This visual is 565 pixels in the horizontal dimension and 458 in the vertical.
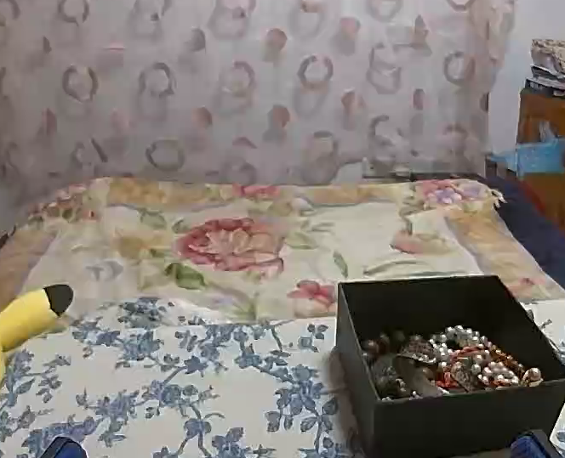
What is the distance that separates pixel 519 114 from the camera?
2250 millimetres

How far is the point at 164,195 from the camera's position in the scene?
4.828ft

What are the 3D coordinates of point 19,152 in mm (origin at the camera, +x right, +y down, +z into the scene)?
(-1148, -362, 2088)

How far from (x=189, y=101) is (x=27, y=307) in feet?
5.135

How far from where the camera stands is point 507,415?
10.90 inches

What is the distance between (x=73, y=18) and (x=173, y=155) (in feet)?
2.414

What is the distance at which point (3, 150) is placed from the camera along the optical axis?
207.4 centimetres

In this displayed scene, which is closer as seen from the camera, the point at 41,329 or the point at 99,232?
the point at 41,329

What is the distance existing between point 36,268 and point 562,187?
1816 millimetres

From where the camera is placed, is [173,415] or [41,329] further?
[41,329]

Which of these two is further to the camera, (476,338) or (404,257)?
(404,257)

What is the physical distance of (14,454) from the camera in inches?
11.56

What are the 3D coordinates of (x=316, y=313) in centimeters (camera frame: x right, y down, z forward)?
(6.1, 15.1, 92.3)

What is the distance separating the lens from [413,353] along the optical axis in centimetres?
36.3

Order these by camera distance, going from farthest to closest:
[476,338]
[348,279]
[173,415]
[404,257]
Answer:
[404,257] > [348,279] > [476,338] > [173,415]

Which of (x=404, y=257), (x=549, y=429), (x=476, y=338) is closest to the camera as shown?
(x=549, y=429)

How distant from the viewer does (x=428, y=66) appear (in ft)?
6.957

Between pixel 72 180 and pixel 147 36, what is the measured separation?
2.282 feet

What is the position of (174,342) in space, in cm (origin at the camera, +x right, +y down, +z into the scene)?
(-8.8, 9.0, 40.8)

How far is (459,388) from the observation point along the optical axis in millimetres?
325

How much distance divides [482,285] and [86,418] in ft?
1.013

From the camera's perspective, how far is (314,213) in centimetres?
139.3

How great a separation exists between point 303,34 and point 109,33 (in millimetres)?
786
